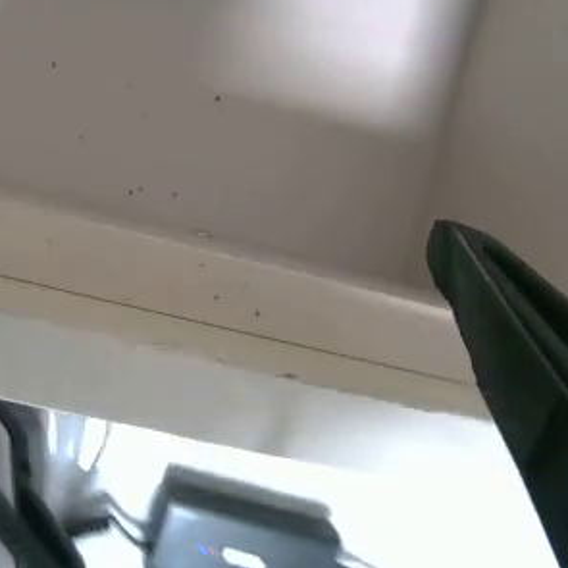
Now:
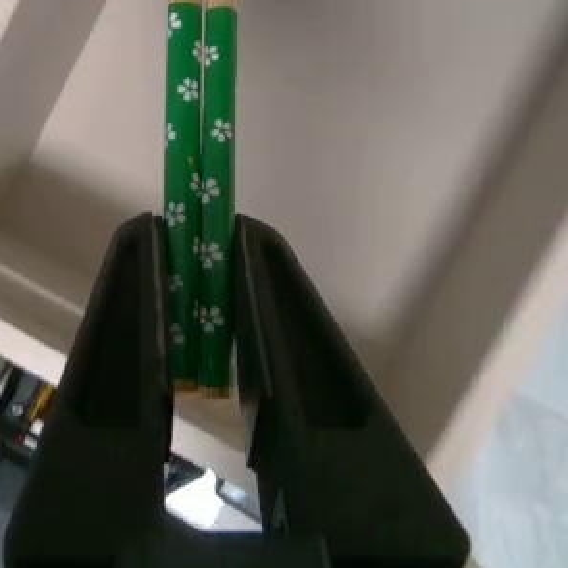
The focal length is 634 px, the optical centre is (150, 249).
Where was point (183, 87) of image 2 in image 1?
moved
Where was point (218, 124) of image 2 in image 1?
moved
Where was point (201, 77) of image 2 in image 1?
moved
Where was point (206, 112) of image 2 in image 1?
moved
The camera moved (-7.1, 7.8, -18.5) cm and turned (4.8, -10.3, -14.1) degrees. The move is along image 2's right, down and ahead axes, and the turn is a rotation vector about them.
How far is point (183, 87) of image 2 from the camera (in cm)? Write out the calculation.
In image 1: it moved, so can't triangulate
Estimated depth ≈ 14.2 cm
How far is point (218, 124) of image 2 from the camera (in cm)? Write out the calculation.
In image 1: it moved, so can't triangulate
Estimated depth ≈ 14.2 cm
